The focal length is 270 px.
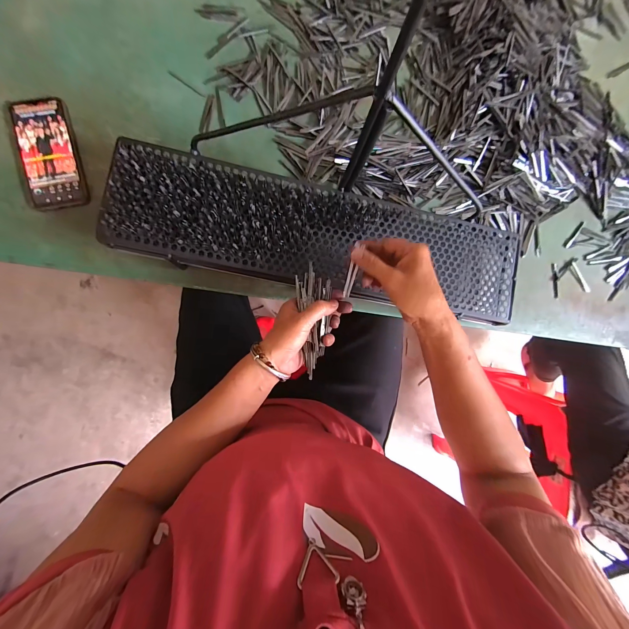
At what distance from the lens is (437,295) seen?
11.28 inches

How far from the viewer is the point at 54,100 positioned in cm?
40.3

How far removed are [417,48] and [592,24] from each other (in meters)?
0.388

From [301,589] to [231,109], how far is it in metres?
0.603

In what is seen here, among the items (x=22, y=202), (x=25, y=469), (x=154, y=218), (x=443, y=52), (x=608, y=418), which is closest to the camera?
(x=154, y=218)

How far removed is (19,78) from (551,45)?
0.882 meters

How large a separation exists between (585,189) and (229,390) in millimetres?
729

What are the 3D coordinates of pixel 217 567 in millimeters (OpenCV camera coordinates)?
(-64, 167, 176)

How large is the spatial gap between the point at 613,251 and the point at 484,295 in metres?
0.352

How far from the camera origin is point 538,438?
742 millimetres

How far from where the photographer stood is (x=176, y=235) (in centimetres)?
35.5

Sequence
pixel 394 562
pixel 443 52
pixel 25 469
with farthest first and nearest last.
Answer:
pixel 25 469, pixel 443 52, pixel 394 562

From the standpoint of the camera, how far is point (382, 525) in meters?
0.217

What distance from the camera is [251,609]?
16.2 cm

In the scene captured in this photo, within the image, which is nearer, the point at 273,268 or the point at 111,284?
the point at 273,268

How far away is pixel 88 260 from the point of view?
41.3 centimetres

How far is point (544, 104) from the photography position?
49.2cm

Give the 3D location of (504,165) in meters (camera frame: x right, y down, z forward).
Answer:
(0.341, -0.267, 0.478)

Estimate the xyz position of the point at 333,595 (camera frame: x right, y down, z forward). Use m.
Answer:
(0.013, 0.191, 0.181)

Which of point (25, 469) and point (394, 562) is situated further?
point (25, 469)

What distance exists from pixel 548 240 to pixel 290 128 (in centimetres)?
52.0

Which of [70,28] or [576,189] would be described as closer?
[70,28]

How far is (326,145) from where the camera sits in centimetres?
45.2
